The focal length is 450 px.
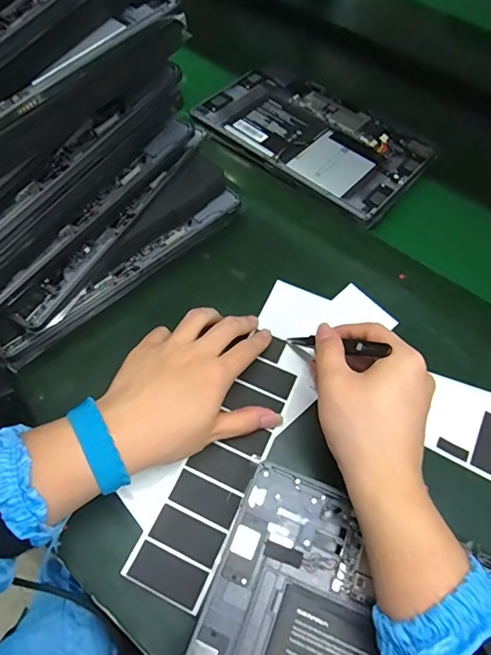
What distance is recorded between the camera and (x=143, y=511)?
323 millimetres

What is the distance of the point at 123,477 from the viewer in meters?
0.29

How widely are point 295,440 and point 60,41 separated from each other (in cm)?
31.3

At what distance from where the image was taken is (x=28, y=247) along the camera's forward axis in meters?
0.32

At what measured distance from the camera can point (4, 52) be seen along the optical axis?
236 mm

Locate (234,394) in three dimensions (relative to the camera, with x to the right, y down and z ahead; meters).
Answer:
(-0.009, 0.055, 0.366)

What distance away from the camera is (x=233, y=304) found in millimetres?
422

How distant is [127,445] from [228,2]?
83.0 cm

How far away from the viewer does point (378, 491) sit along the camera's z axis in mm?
258

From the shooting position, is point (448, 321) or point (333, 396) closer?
point (333, 396)

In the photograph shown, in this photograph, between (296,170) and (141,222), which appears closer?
(141,222)

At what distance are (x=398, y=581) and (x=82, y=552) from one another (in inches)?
8.24

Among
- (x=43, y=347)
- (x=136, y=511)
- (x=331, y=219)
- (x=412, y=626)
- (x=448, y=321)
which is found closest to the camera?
(x=412, y=626)

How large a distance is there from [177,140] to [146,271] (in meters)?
0.12

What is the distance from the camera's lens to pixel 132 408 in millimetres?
303

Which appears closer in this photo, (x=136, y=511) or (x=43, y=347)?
(x=136, y=511)

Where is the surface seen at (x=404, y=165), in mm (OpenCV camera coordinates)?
(181, -184, 510)

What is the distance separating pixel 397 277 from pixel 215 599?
31.5 centimetres

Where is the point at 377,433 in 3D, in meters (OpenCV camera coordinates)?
(0.079, 0.063, 0.269)

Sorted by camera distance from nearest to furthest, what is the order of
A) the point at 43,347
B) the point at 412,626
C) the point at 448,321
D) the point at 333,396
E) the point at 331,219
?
the point at 412,626 → the point at 333,396 → the point at 43,347 → the point at 448,321 → the point at 331,219

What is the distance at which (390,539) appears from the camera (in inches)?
9.73

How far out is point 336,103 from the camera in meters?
0.56

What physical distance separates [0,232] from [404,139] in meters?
0.45
